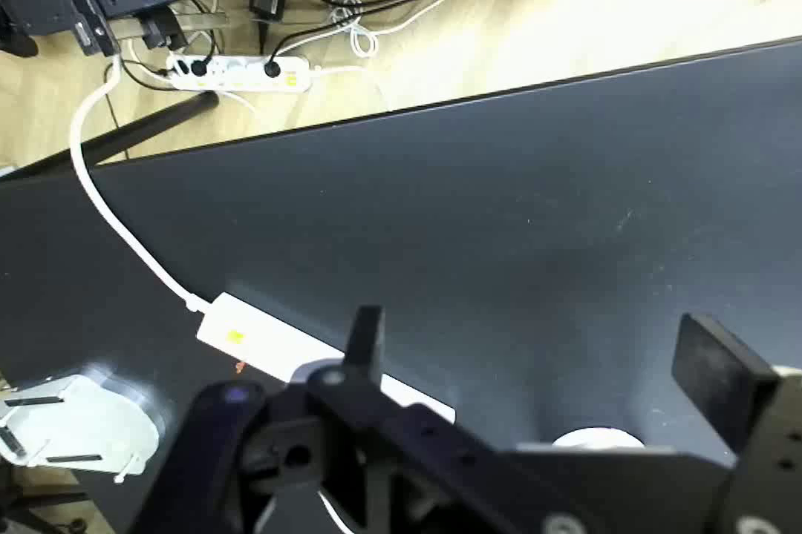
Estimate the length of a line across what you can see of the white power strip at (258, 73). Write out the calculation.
Physical size ~ 32.0 cm
Edge pixels: (170, 72), (310, 75)
Size in pixels = sqrt((310 - 170)**2 + (75 - 72)**2) = 140 px
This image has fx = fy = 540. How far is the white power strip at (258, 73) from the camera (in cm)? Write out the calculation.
Distance = focal length * physical size / size in pixels = 540 * 32.0 / 140 = 123.4 cm
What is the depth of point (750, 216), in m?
0.531
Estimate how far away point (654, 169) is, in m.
0.520
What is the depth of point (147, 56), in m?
1.270
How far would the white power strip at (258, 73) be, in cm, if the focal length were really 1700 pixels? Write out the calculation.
Distance = focal length * physical size / size in pixels = 1700 * 32.0 / 140 = 388.6 cm
